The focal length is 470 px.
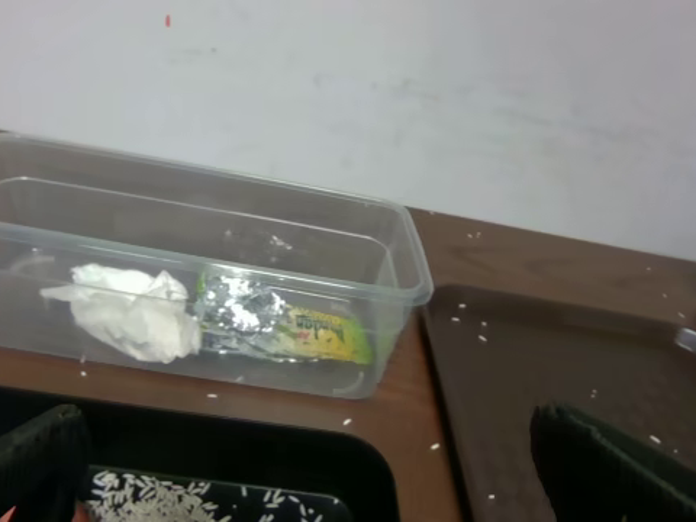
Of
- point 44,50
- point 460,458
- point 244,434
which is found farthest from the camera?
point 44,50

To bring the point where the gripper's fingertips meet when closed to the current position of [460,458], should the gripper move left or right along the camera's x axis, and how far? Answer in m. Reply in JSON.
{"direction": "right", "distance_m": 0.077}

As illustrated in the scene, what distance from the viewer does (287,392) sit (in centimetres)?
31.5

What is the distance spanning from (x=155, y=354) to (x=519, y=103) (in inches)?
19.61

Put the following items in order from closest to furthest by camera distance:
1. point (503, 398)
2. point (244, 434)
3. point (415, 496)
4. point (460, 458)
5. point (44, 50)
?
point (244, 434), point (415, 496), point (460, 458), point (503, 398), point (44, 50)

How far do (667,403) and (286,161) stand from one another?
1.522ft

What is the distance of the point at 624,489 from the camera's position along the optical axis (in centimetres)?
7.3

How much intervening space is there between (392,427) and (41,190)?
12.61 inches

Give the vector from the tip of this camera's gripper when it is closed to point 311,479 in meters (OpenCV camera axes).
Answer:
(-0.012, 0.084, 0.158)

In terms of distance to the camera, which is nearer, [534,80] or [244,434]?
[244,434]

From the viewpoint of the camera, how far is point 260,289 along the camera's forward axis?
0.852 ft

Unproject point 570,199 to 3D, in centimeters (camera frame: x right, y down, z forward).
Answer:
(29.0, -8.1, 64.2)

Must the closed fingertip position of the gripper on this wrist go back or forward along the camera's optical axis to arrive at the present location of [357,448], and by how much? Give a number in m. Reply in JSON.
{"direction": "forward", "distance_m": 0.147}

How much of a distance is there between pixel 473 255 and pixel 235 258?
0.28 meters

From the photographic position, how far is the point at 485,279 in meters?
0.51

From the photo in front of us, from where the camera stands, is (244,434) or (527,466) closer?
(244,434)

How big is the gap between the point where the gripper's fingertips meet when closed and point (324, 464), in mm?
171

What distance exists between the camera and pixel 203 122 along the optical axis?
0.57m

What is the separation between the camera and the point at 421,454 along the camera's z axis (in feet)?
0.98

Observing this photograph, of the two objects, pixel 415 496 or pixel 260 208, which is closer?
pixel 415 496

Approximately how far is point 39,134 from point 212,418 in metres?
0.53

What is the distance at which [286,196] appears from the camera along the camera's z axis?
1.209 ft

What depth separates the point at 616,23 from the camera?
537mm

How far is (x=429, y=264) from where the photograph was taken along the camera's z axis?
511 mm

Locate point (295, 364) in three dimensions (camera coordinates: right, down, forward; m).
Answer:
(-0.035, 0.067, 0.302)

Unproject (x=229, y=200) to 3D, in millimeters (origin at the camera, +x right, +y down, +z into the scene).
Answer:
(-95, -48, 370)

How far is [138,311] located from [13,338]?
92 mm
